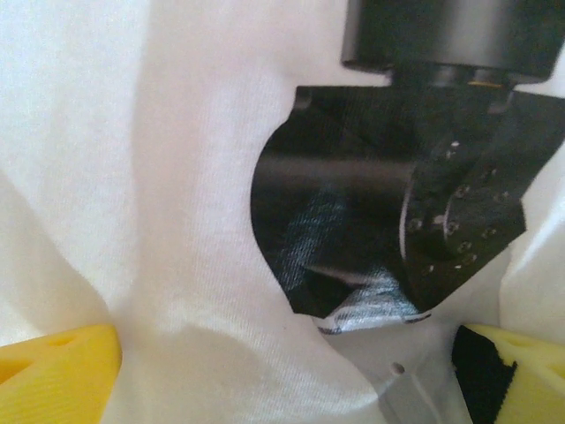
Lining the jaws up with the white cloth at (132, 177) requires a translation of 3.8 cm left and 4.2 cm up.
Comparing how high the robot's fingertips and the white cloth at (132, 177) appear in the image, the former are lower.
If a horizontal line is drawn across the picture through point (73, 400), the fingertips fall above it.
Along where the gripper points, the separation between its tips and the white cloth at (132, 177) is 1.3 cm.
